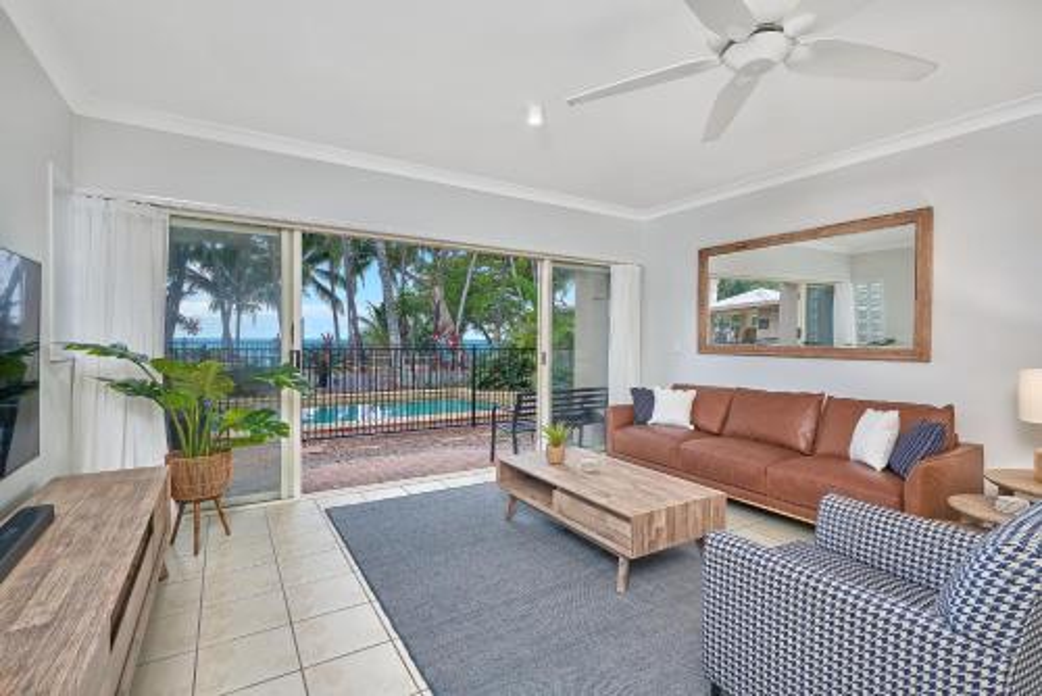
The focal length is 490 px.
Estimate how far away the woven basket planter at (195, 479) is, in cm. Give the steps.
Edge pixels: (169, 475), (231, 475)
Physical size ~ 35.7 cm
Size in the image = 231 - 169 = 62 px
Distance from the camera = focal length * physical size / size in the image = 490 * 35.7 / 62 = 282.1 cm
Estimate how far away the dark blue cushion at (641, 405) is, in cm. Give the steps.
Edge pixels: (641, 386), (646, 424)
Physical size ~ 35.1 cm
Size in the image = sqrt((646 - 641)**2 + (424 - 386)**2) = 38 px
Distance from the camera = focal length * physical size / size in the image = 490 * 35.1 / 38 = 452.6 cm
